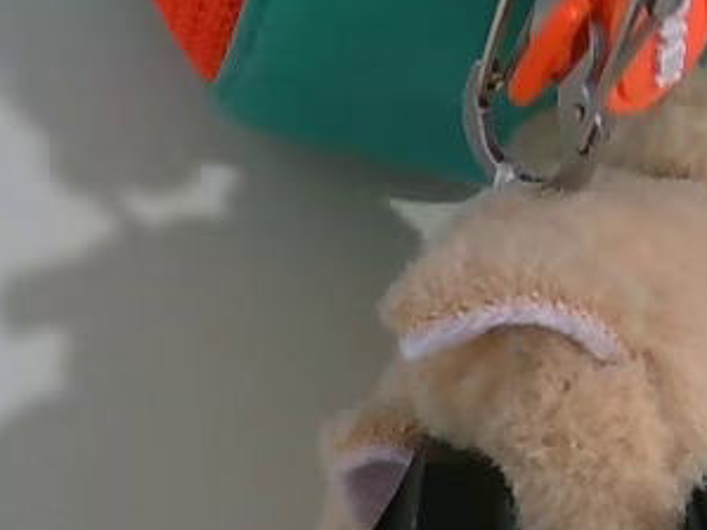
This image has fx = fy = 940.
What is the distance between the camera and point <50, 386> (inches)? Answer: 6.2
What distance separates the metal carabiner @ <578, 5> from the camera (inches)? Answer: 3.3
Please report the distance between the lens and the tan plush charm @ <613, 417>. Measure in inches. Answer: 2.8
